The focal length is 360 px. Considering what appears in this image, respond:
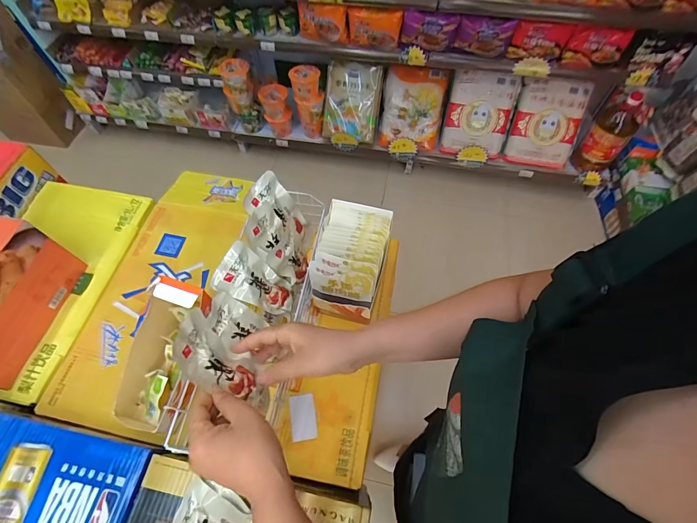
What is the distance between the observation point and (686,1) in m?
1.266

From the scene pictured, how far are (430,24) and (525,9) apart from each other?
1.212ft

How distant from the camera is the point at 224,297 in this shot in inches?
19.33

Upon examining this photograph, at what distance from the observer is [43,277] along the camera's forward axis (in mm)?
563

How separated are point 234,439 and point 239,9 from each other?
1.649m

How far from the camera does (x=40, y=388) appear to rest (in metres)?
0.550

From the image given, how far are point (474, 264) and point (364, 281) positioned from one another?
6.142 ft

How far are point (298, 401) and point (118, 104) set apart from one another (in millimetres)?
1909

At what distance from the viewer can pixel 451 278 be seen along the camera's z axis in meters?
2.248

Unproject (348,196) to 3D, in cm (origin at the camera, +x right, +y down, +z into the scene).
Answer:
(0.2, -39.1, 216.2)

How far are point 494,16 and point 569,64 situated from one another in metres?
0.385

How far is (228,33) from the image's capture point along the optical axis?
146.4cm

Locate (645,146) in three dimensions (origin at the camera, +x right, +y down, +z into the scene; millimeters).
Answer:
(1397, -538, 1690)

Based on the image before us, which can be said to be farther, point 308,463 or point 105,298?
point 105,298

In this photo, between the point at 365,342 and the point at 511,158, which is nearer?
the point at 365,342

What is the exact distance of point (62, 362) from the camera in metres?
0.566

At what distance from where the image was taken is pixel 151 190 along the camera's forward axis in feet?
7.270

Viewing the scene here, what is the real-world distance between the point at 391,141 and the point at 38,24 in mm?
1666

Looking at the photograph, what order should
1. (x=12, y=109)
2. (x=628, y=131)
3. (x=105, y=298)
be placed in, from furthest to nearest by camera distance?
(x=12, y=109) > (x=628, y=131) > (x=105, y=298)

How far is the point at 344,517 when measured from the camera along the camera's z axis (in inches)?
16.16

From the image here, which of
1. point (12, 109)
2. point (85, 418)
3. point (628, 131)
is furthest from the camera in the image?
point (12, 109)

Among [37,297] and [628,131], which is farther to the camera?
[628,131]

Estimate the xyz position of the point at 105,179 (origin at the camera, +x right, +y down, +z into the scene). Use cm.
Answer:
(-143.6, -48.3, 212.9)
